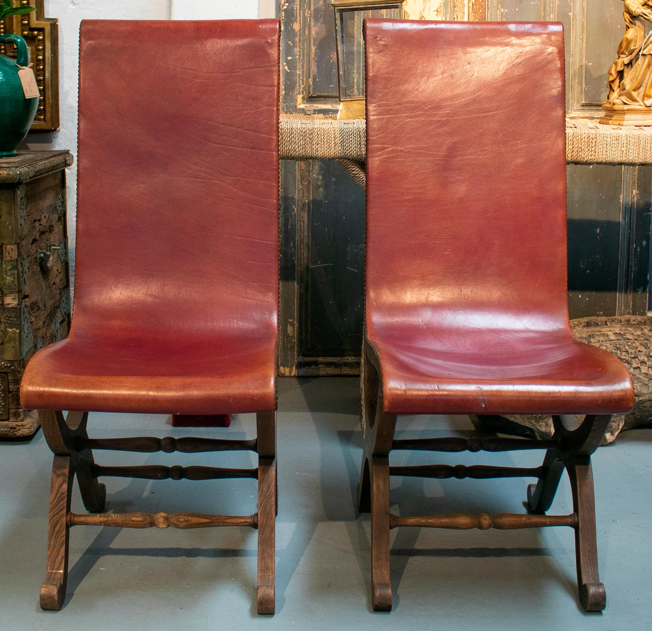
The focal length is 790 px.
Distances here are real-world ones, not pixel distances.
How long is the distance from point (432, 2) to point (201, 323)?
1639mm

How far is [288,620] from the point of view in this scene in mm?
1518

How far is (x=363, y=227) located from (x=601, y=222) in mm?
886

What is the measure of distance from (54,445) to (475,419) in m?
1.40

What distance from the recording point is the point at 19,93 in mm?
2336

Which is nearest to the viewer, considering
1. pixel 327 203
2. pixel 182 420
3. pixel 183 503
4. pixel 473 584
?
pixel 473 584

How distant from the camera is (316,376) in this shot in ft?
9.72

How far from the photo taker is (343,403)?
2.68 m

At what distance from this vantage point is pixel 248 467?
2.15 metres

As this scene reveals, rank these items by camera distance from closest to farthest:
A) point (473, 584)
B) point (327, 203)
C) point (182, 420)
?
point (473, 584)
point (182, 420)
point (327, 203)

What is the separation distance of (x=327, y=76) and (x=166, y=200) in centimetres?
118

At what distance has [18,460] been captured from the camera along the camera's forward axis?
85.8 inches

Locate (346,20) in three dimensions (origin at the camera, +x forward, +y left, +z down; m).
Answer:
(2.20, -0.06, -0.82)

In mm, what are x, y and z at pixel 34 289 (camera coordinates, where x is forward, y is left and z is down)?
(2357, 871, -77)

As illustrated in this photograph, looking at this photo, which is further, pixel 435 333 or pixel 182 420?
pixel 182 420

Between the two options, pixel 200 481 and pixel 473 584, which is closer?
pixel 473 584

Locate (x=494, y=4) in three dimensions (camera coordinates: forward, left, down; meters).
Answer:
(2.81, -0.60, -1.10)

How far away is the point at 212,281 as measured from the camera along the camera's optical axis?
182 cm

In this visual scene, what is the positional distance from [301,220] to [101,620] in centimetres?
170

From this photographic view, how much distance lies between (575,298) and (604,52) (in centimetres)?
90

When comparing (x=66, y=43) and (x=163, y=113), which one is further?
(x=66, y=43)

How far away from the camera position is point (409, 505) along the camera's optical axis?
6.42 feet

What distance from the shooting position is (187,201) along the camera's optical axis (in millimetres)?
1829
